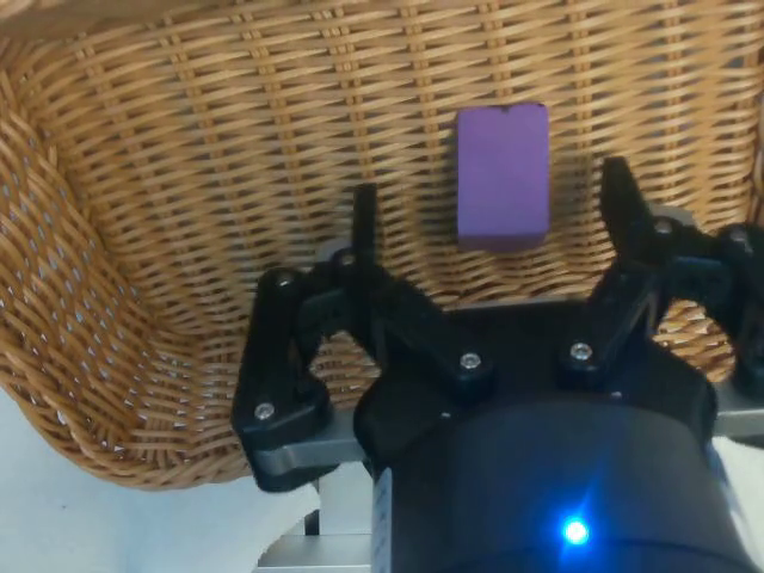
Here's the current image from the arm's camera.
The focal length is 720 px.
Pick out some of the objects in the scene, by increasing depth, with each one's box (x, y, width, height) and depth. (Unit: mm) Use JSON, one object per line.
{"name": "purple block", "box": [457, 104, 92, 148], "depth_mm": 242}
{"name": "wicker basket", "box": [0, 0, 764, 488], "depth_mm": 255}

